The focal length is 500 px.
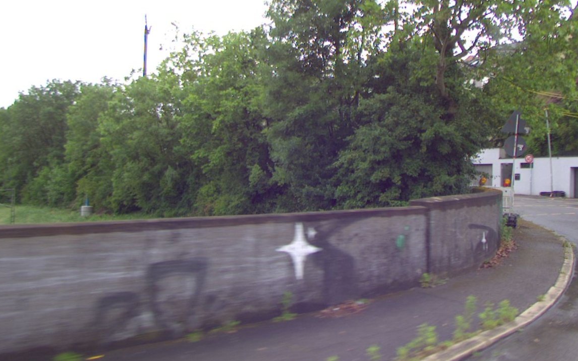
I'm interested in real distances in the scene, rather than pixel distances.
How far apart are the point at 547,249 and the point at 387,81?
10.3 m

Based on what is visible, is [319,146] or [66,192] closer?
[319,146]

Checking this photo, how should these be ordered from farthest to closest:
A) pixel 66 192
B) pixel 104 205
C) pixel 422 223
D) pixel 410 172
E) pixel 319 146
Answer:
pixel 66 192 → pixel 104 205 → pixel 319 146 → pixel 410 172 → pixel 422 223

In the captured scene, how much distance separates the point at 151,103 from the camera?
3573 cm

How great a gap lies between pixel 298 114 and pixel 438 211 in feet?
39.2

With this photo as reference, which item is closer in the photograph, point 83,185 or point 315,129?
point 315,129

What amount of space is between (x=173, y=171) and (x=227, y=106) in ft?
38.2

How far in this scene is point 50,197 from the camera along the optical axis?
64.6 metres

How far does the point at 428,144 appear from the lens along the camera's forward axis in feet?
50.1

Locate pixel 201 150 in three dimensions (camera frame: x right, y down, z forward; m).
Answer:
(-5.19, -1.77, 29.81)

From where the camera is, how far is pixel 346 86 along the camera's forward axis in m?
18.0

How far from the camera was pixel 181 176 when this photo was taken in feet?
126

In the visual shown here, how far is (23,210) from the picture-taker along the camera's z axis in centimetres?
6469

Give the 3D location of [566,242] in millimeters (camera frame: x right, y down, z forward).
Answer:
(6016, 1282, 10791)

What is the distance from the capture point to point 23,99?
232 ft

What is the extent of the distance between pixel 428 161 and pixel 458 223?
829 centimetres

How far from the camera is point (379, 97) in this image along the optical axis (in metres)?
15.7

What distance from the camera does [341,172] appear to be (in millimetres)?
18562

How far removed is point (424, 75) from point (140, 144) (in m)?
25.5

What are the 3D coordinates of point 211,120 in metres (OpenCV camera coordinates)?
(-4.93, -3.67, 31.54)

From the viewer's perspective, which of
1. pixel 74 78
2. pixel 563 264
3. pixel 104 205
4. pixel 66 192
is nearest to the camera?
pixel 563 264

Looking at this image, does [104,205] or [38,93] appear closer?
[104,205]

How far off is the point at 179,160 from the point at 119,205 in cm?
1223
